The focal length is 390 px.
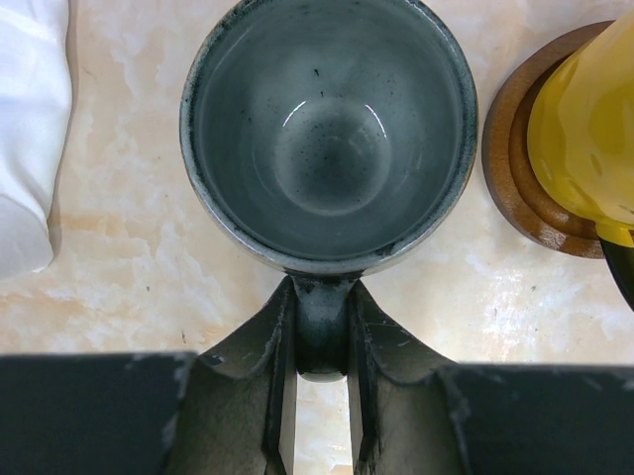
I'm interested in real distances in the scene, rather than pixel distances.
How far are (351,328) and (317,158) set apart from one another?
6.7 centimetres

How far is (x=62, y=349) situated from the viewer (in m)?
0.227

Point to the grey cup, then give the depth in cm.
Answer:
(328, 128), 13.7 cm

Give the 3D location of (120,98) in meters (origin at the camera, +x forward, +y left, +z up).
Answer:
(0.206, 0.108, 0.075)

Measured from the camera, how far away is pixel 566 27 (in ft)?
0.603

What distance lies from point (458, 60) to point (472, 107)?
0.013 meters

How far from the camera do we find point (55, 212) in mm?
216

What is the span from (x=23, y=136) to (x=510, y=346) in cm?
27.7

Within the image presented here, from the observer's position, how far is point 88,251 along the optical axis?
218 millimetres

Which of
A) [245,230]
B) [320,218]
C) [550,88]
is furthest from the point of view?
[550,88]

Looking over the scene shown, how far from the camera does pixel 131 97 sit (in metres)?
0.205

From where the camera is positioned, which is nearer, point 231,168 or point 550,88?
point 231,168

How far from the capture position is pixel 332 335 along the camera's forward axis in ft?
0.294

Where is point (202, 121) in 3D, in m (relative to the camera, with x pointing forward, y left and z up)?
(0.109, 0.034, 0.033)

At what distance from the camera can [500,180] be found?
0.185 m

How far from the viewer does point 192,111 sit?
107 mm

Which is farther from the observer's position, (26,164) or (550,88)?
(26,164)

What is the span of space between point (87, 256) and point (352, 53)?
0.186m
